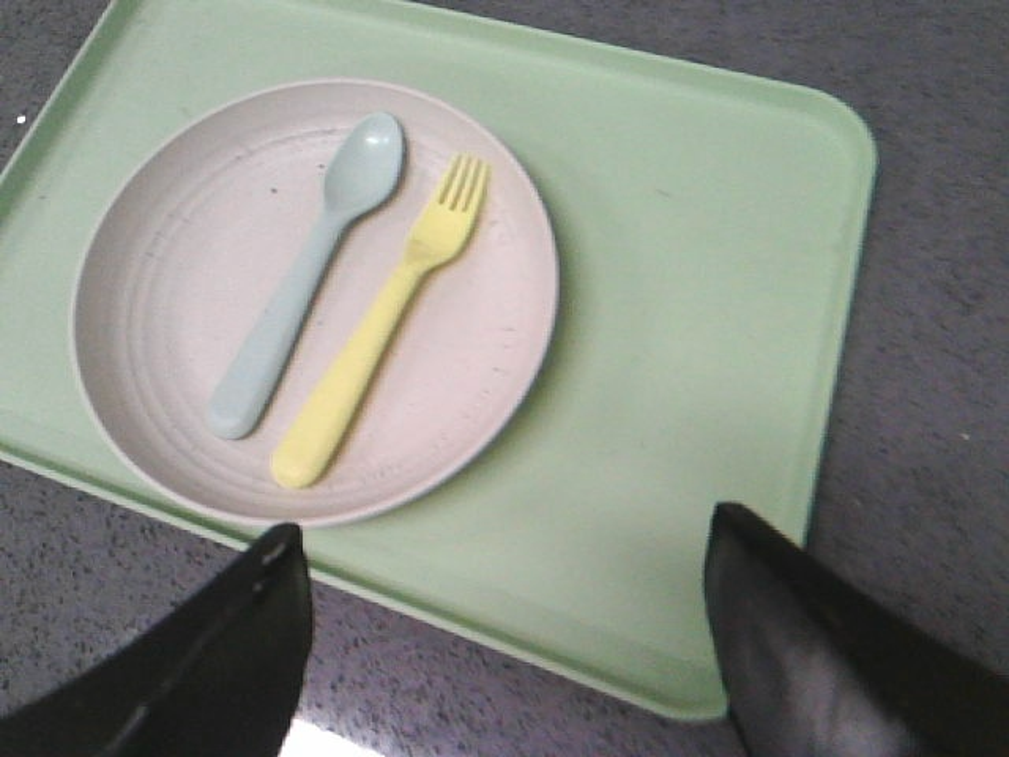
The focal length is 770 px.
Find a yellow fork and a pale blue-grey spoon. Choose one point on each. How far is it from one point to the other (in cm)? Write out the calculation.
Yellow fork: pixel (383, 338), depth ≈ 31.9 cm
Pale blue-grey spoon: pixel (305, 297), depth ≈ 32.9 cm
Offset in the image plane ≈ 3.9 cm
Depth offset = 32.9 − 31.9 = 1.0 cm
Total distance = √(offset in the image plane² + depth offset²) = √(3.9² + 1.0²) = 4.0 cm
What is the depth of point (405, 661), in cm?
28.7
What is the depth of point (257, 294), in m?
0.340
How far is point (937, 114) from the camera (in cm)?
35.6
